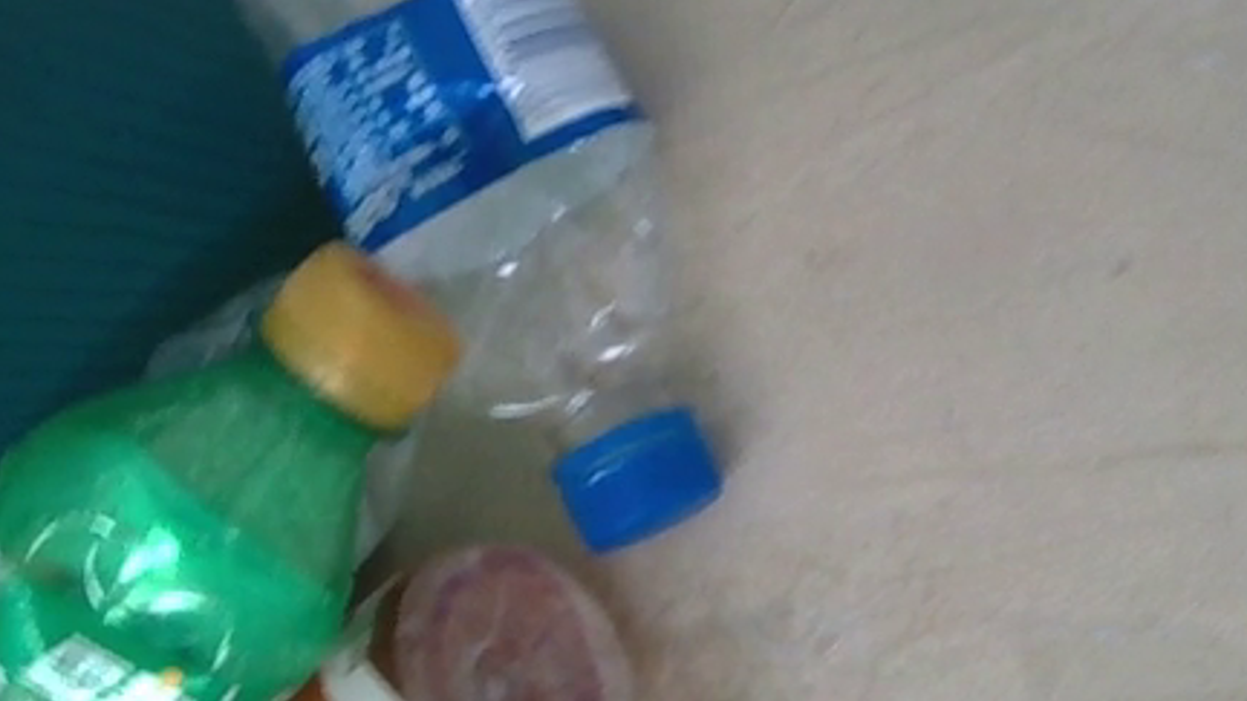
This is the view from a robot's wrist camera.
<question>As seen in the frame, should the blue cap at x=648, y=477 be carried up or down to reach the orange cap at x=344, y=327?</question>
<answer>up</answer>
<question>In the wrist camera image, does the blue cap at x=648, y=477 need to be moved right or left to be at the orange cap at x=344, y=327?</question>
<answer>left</answer>
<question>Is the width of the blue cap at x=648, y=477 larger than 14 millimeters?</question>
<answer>yes</answer>
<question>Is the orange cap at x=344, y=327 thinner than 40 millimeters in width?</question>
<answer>yes</answer>
